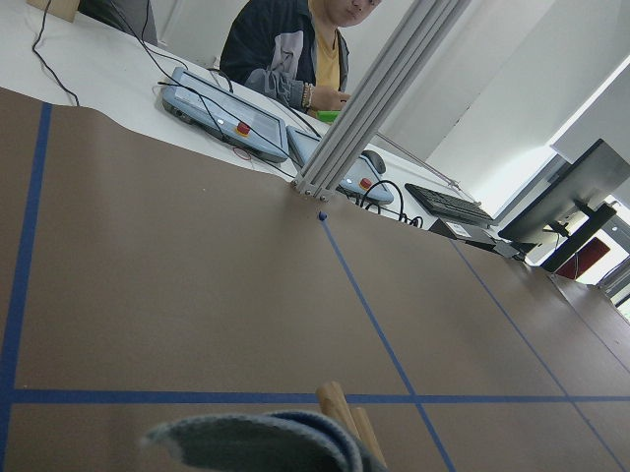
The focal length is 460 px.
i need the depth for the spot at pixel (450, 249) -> The spot at pixel (450, 249) sits about 0.984 meters away.
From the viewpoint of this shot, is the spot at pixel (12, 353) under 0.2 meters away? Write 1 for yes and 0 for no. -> 0
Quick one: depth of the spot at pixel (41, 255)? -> Its depth is about 0.390 meters.
